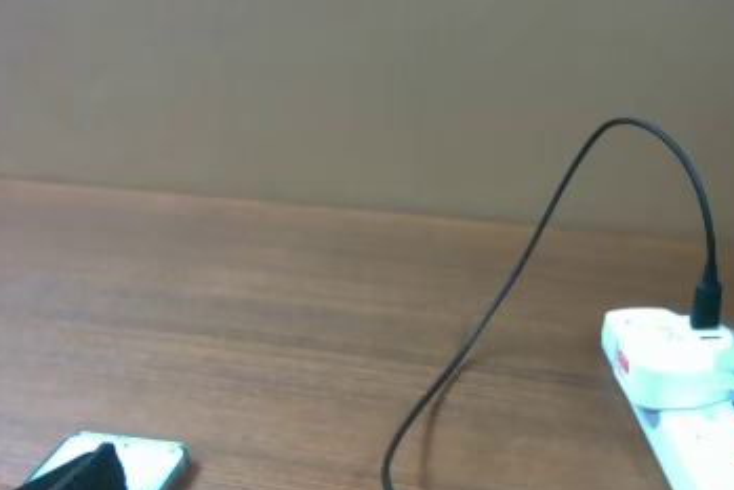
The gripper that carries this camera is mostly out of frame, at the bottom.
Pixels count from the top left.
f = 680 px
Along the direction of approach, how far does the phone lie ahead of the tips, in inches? 7.4 in
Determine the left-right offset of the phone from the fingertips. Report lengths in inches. left by 5.9 in
